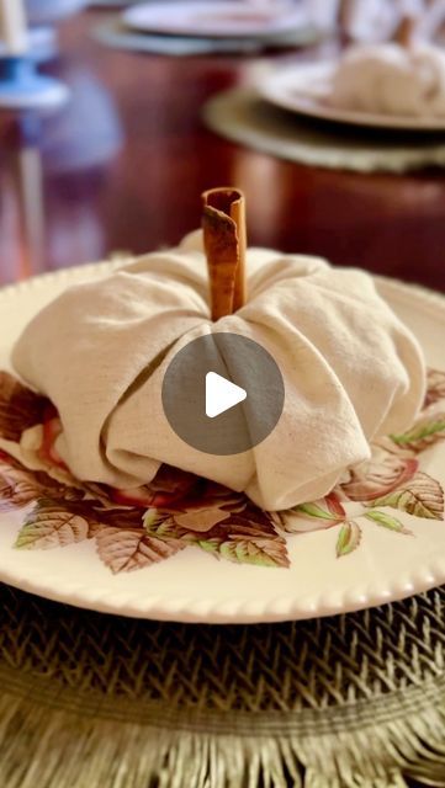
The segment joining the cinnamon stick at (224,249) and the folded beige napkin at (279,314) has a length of 3.6 cm.
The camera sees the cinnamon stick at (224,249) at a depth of 57.1 cm.
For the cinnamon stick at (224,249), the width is 1.7 cm.
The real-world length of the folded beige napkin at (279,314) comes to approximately 16.5 cm.
